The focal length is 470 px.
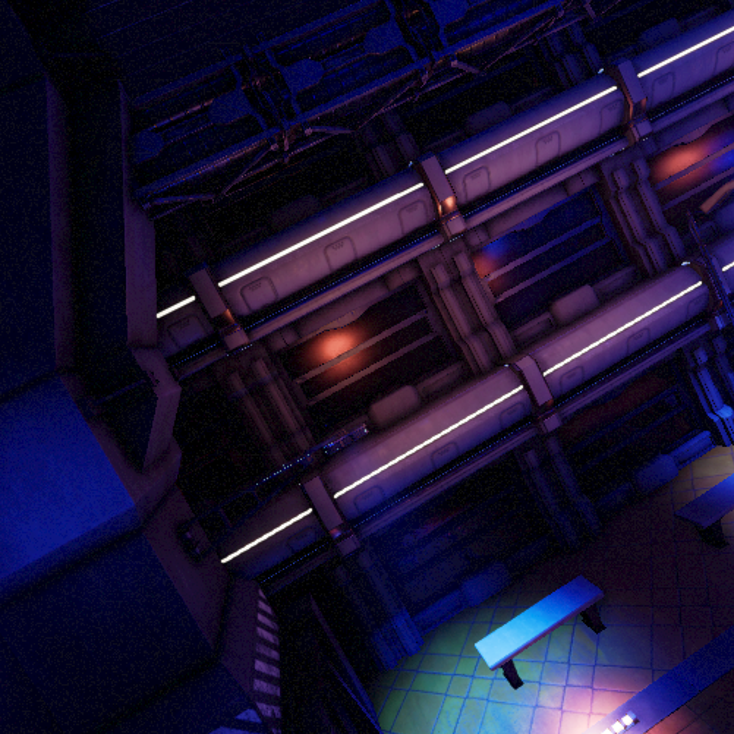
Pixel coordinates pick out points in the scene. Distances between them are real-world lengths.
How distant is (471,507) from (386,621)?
3204 mm

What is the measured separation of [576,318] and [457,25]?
6754mm

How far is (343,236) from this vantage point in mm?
9193

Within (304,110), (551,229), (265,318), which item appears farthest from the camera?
(551,229)

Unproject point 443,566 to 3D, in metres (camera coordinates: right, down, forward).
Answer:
(1.77, 4.70, 11.21)

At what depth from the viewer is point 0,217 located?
5.03 m

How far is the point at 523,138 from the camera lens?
991 centimetres

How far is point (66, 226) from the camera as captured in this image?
18.1 feet

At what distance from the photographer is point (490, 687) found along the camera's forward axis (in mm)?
8841

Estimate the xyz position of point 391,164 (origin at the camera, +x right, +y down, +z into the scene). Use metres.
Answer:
(0.51, -4.35, 10.07)

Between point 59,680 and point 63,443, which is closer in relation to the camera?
point 63,443

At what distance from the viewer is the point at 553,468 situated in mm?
11240

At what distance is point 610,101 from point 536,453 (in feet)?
25.8

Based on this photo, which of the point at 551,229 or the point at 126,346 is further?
the point at 551,229

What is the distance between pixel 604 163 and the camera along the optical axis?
36.7 feet

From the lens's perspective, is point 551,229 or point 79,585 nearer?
point 79,585

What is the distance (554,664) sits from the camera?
8.69 m

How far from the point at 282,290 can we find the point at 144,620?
588 cm

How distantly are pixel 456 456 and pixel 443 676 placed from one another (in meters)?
4.36

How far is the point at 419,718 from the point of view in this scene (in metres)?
8.92

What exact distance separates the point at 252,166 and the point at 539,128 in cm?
630

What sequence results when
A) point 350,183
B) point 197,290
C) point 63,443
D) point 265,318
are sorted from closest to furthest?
1. point 63,443
2. point 197,290
3. point 265,318
4. point 350,183

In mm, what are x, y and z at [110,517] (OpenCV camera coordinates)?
(-3002, 1759, 5360)
